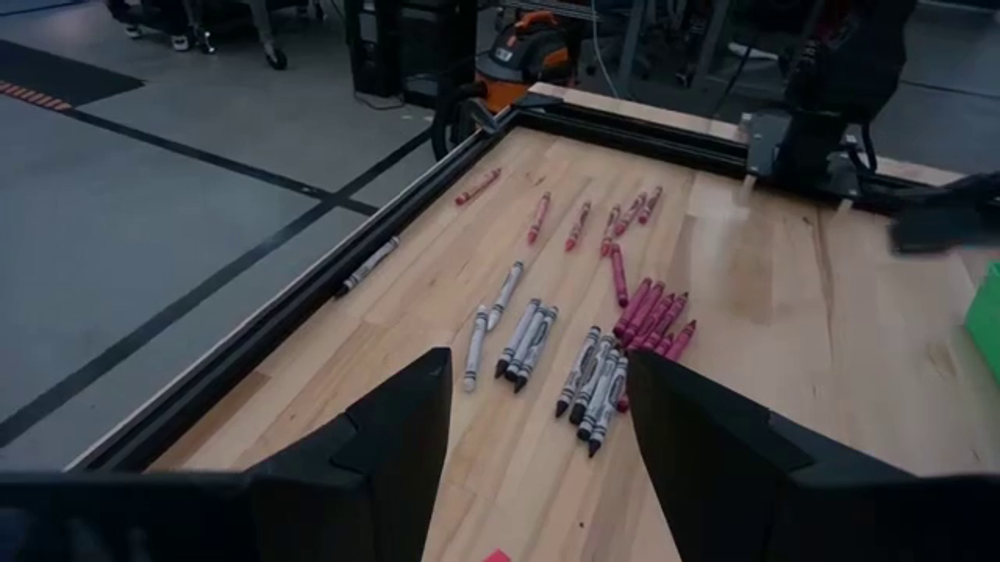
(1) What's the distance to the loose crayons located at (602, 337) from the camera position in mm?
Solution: approx. 387 millimetres
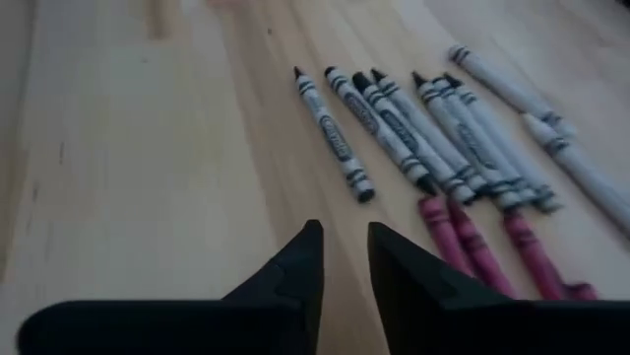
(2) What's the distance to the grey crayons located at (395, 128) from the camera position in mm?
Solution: approx. 161 millimetres
